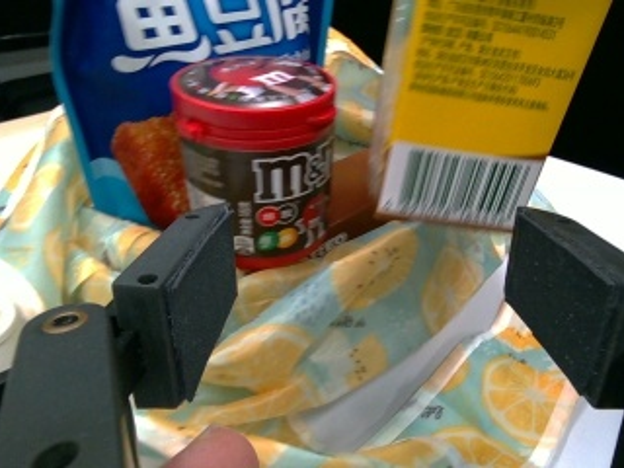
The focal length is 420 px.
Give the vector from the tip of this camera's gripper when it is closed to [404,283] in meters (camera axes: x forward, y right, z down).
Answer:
(0.076, 0.023, 0.020)

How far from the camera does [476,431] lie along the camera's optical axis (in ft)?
0.599

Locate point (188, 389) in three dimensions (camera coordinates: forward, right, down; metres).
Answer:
(0.080, -0.023, 0.029)

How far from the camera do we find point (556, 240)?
0.080 m

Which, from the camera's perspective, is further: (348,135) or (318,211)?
(348,135)

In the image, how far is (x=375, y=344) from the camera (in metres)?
0.180

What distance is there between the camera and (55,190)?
0.183 meters

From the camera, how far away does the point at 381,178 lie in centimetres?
11.2

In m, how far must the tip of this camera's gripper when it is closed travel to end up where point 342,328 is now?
0.074

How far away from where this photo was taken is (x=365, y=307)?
0.178 meters

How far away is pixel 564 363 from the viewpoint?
7.9cm

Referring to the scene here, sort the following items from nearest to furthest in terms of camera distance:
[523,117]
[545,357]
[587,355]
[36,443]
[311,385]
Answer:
[36,443] < [587,355] < [523,117] < [311,385] < [545,357]

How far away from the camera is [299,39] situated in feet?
0.782

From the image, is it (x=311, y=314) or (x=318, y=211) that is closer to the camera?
(x=311, y=314)

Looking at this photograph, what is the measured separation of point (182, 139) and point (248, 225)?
0.041 metres

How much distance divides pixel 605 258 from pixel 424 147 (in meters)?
0.049

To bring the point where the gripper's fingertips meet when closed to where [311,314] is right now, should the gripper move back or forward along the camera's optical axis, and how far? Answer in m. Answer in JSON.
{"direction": "forward", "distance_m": 0.042}

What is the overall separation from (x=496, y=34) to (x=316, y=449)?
0.523 ft

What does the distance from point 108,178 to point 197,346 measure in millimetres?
151

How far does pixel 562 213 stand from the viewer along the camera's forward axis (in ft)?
1.047

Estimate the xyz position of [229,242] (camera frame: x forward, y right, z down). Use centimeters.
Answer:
(10.1, -1.9, 0.2)

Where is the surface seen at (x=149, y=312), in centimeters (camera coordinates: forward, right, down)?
(7.3, -2.7, 1.3)

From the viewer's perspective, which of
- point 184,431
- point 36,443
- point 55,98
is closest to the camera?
point 36,443

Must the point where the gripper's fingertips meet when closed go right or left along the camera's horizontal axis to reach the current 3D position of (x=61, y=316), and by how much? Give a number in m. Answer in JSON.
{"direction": "left", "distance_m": 0.060}

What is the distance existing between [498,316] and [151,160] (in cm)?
20.1

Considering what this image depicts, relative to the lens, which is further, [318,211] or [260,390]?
[318,211]
